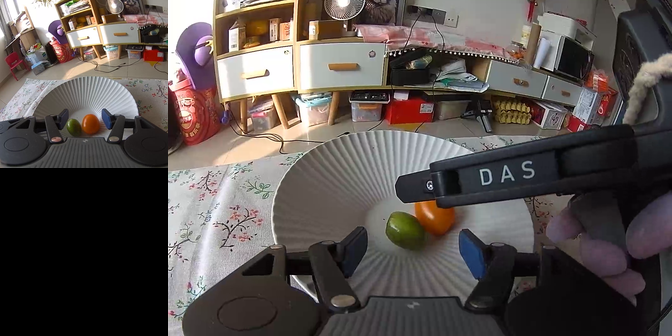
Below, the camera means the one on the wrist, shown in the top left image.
Depth reading at the ribbed white plate seen at [85, 90]?
(A) 0.935 m
(B) 0.109 m
(C) 0.222 m
(D) 0.456 m
=> C
The surface at [92, 14] is how far from the camera?
(A) 0.868 m
(B) 1.416 m
=> A
Tell me the distance from the viewpoint to the surface at [78, 87].
(A) 0.505 m
(B) 0.231 m
=> B
